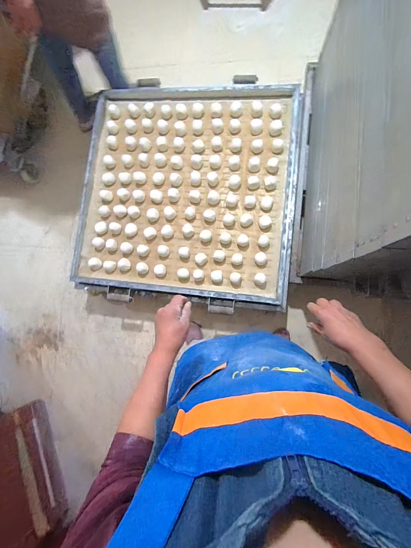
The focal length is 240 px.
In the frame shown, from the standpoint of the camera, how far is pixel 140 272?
0.993m

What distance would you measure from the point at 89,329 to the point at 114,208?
0.596 meters

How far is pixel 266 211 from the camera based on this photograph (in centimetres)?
96.8

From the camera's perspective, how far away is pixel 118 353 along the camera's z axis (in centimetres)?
114.7

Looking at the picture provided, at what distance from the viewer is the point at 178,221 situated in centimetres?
102.0

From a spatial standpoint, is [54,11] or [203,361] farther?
[54,11]

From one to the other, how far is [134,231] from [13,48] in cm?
106.8

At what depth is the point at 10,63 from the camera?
3.784 ft

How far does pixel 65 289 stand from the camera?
1.247 m

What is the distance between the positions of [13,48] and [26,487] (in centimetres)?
197.1

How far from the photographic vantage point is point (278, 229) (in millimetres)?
960

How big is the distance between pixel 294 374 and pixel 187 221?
0.812 m

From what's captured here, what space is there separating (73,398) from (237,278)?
3.217 feet

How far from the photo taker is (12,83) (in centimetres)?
117.0

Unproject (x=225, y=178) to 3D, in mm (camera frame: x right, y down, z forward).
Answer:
(89, -412, 1034)

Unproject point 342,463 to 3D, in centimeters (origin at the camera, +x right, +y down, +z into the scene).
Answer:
(9.6, 13.4, 16.2)

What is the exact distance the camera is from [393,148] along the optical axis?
406mm

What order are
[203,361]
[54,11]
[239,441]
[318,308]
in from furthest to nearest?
[54,11]
[203,361]
[318,308]
[239,441]

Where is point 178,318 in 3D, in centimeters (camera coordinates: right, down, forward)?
(-4.8, 8.2, 42.6)

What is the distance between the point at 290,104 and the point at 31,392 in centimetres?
174.5

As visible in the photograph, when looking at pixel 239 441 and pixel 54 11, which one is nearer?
pixel 239 441

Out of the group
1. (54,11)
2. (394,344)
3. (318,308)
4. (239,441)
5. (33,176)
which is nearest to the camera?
(239,441)

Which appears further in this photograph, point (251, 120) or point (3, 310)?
point (3, 310)
